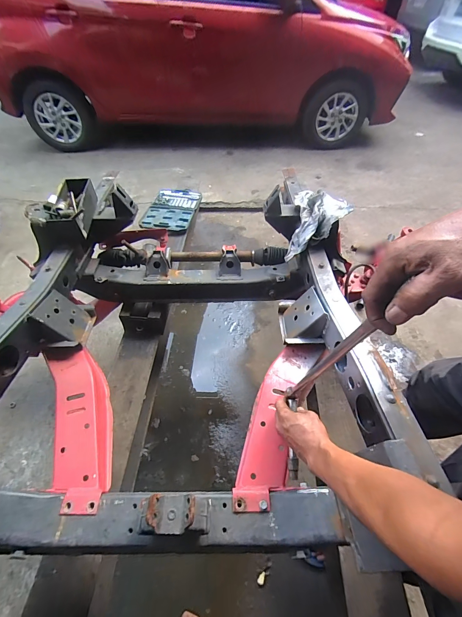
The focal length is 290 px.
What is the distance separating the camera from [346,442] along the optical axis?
2.505 ft

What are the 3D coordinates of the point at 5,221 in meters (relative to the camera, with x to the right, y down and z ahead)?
(-1.452, -0.561, 1.874)

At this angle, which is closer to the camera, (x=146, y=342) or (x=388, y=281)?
(x=388, y=281)

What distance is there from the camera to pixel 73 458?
583mm

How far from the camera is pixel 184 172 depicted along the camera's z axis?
2.282 m

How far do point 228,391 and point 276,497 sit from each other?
2.422ft

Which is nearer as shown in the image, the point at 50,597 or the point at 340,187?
the point at 50,597

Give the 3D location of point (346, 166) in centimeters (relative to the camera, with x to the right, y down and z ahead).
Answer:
(93.1, -114.3, 235.2)

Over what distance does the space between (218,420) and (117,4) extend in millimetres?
2729

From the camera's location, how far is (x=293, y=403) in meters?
0.595

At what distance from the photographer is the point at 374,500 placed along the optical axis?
307 millimetres

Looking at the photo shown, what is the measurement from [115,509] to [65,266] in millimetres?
607

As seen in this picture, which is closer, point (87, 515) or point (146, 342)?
point (87, 515)

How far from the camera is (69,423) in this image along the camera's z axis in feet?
2.032

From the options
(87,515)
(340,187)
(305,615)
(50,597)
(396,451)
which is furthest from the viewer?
(340,187)

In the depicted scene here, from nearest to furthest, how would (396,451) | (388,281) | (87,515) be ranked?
(388,281), (396,451), (87,515)

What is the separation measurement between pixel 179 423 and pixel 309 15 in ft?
8.930

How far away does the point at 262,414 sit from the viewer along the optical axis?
628 mm

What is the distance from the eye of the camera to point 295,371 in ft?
2.252

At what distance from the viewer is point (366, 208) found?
6.625 ft

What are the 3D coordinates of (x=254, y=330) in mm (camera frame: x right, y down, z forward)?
(118, 110, 1461)

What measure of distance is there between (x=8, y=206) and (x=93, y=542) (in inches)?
86.34

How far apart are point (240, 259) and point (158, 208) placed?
2.177 feet
